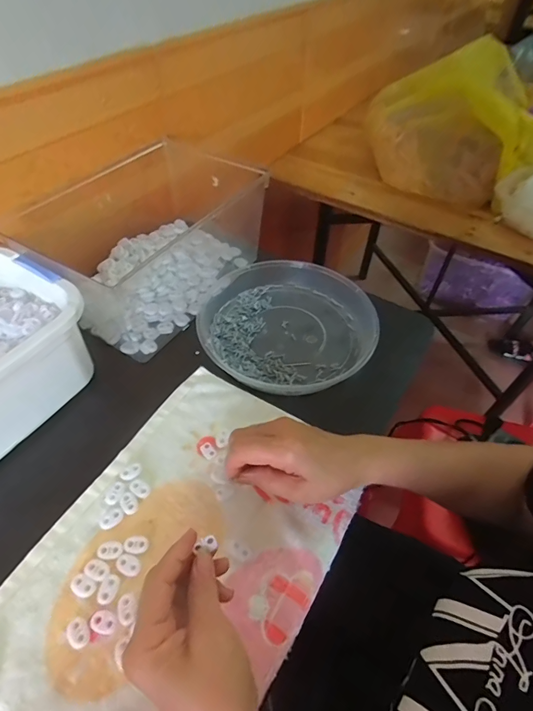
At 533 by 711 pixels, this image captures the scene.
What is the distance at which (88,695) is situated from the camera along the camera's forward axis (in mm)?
283

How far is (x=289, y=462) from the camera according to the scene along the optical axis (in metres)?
0.312

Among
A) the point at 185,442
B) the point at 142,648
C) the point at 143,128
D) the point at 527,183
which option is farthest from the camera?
the point at 527,183

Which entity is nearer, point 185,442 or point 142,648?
point 142,648

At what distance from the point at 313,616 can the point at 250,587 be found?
0.181m

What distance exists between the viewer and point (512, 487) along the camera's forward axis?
1.192ft

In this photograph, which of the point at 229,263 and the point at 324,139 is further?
the point at 324,139

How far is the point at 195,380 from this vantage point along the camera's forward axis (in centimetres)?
46.8

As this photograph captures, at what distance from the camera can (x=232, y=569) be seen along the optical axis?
336mm

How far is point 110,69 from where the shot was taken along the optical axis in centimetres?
49.9

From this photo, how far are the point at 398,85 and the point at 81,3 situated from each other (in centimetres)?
62.0

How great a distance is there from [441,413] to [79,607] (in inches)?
27.14

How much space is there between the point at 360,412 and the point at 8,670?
132.6cm

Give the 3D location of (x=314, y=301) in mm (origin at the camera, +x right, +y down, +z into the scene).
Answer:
(74, -82, 575)

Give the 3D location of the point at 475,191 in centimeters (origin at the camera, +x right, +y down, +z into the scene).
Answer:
(43.4, -34.0, 78.0)

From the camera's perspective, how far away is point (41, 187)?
1.609 feet

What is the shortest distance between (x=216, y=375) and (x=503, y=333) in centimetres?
154.7

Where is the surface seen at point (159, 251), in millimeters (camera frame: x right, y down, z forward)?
(-169, -164, 595)

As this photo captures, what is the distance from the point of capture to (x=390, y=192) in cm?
84.9

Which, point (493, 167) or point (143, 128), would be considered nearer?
point (143, 128)

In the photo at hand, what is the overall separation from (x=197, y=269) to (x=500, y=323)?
1462 mm

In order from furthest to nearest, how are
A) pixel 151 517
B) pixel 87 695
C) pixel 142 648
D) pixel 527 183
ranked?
pixel 527 183 > pixel 151 517 > pixel 87 695 > pixel 142 648

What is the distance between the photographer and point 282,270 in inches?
22.89
